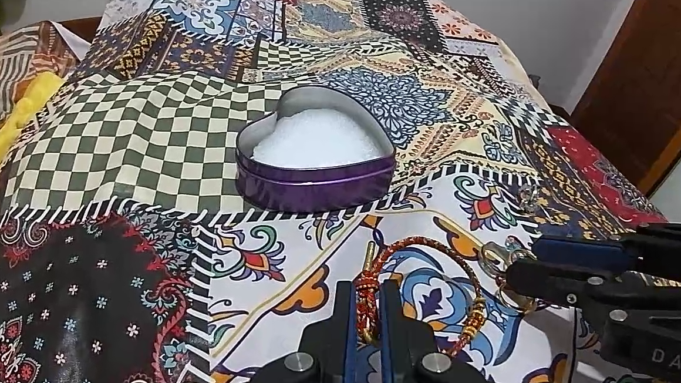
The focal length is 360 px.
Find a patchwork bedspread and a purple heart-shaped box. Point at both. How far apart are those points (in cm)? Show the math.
Patchwork bedspread: pixel (115, 269), depth ~ 15.0 cm
Purple heart-shaped box: pixel (288, 190), depth ~ 21.1 cm
Gap in the image plane ~ 9.2 cm
Depth gap = 21.1 - 15.0 = 6.1 cm
Straight-line distance = sqrt(gap in the image plane**2 + depth gap**2) = sqrt(9.2**2 + 6.1**2) = 11.0 cm
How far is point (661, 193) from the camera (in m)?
0.978
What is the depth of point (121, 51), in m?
0.324
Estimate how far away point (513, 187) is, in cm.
24.8
